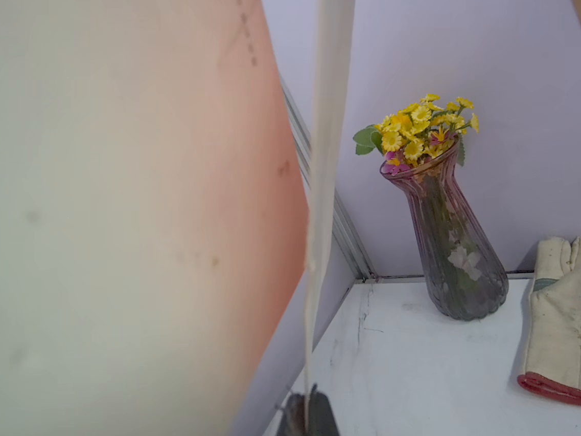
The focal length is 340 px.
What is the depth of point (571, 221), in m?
0.467
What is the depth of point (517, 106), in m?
0.430
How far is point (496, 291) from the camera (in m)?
0.441
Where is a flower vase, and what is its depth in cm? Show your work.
Position in the image: (460, 262)
Edges: (422, 164), (478, 317)
Size in pixels = √((478 − 422)² + (317 − 164)²) = 163 px
Physical size ≈ 20.7 cm
Distance from the camera = focal length × physical size ÷ size in pixels = 340 × 20.7 ÷ 163 = 43.2 cm
